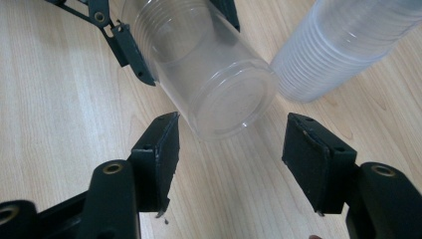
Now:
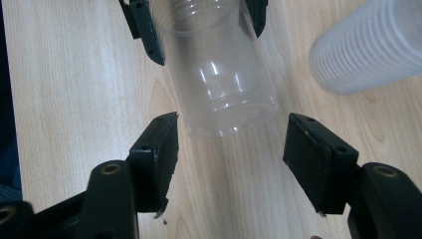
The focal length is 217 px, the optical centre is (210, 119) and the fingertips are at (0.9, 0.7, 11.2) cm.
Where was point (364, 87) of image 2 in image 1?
[324, 92]
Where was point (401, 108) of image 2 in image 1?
[361, 106]
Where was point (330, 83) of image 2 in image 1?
[293, 93]
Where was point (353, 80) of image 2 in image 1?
[312, 87]
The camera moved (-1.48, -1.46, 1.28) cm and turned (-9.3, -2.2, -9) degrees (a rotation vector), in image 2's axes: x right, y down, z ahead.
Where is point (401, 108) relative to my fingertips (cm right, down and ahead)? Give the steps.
Match in image 1: (361, 106)
Lens distortion: small
Without the rotation = (361, 106) rotated by (9.3, 2.2, 9) degrees = (379, 95)
Shift in x = 379 - 401 = -22 px
Pixels from centre = 379 - 210 = 169 px
Depth = (focal length × move right - pixels from centre × move ahead) / shift = (217 × (-1.48) - 169 × 1.28) / (-22) = (-321.16 - 216.32) / (-22) = -537.48 / (-22) = 24.4 cm
Right of the camera ≈ 21.7 cm
Down from the camera ≈ -1.3 cm
From the fingertips = (right, down, depth) - fingertips = (21.7, -1.3, 24.4) - (0.9, 0.7, 11.2) = (20.8, -2.0, 13.2) cm
If I closed now, would that point be between the fingertips? no
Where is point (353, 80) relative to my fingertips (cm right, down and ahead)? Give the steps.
Match in image 1: (312, 87)
Lens distortion: small, but the parallax is too slight for a reliable depth
Depth by eye ≈ 19.1 cm
Right of the camera = (x - centre x) × depth / focal length = (353 - 210) × 19.1 / 217 = 12.6 cm
Down from the camera = (y - centre y) × depth / focal length = (80 - 119) × 19.1 / 217 = -3.4 cm
From the fingertips = (right, down, depth) - fingertips = (12.6, -3.4, 19.1) - (0.9, 0.7, 11.2) = (11.7, -4.1, 7.9) cm
If I closed now, would that point be between the fingertips? no
